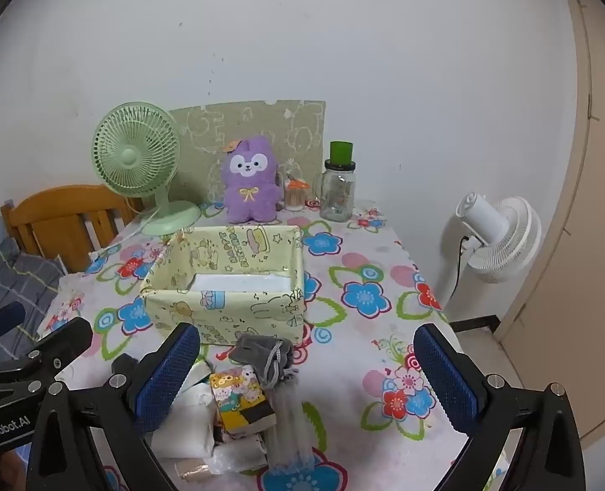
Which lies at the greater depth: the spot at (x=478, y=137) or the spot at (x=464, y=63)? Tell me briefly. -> It's the spot at (x=478, y=137).
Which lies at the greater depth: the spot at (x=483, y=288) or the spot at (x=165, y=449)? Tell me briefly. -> It's the spot at (x=483, y=288).
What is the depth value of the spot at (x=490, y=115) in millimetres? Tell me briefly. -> 588 mm from the camera.
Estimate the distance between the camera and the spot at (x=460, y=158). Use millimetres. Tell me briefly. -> The spot at (x=460, y=158) sits about 672 mm away.
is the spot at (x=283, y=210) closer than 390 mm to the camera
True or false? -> False.
